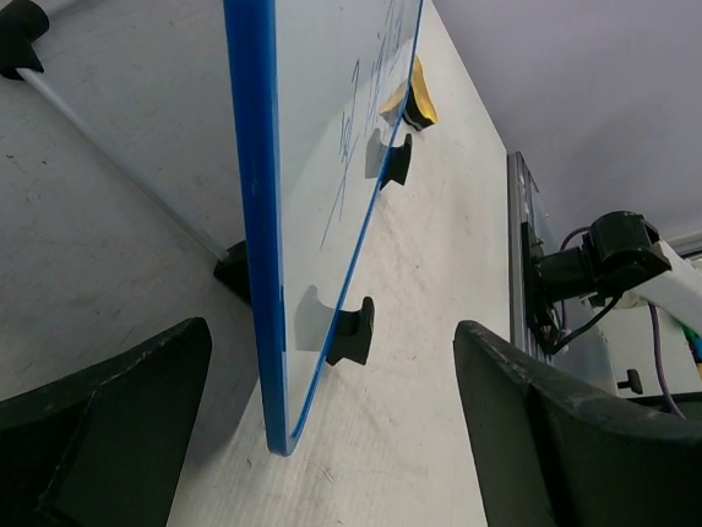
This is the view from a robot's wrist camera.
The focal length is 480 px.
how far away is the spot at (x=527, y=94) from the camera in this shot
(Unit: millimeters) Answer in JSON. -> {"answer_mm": 763}
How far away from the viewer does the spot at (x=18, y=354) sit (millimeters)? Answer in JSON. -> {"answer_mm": 120}
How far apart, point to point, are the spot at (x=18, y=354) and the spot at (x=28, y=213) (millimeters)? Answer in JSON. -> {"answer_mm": 40}
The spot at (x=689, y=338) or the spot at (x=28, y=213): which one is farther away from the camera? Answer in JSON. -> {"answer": "spot at (x=689, y=338)"}
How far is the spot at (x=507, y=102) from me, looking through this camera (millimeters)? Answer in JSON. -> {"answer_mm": 776}
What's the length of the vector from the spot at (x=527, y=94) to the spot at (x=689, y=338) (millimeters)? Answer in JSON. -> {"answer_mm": 2318}
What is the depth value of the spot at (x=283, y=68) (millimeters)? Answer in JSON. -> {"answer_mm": 70}
